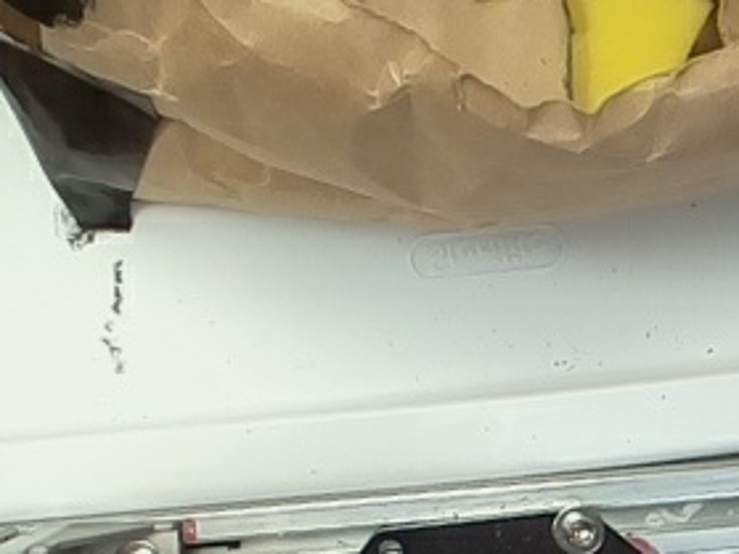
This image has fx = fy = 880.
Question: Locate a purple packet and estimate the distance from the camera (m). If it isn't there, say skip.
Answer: skip

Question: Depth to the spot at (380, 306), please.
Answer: 0.294 m

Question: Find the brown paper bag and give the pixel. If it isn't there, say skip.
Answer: (377, 86)

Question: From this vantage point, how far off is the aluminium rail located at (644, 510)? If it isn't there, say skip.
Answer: 0.282 m

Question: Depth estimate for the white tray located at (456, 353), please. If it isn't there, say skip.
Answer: 0.290 m

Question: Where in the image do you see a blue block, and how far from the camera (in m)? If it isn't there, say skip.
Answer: skip

